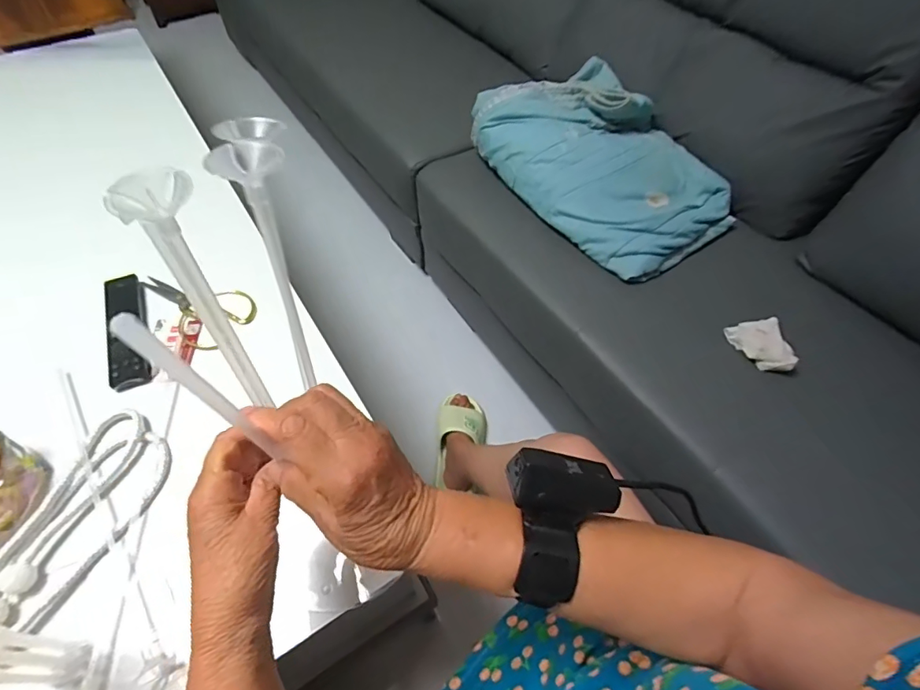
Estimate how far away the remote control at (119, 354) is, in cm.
58.2
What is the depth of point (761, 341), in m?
0.72
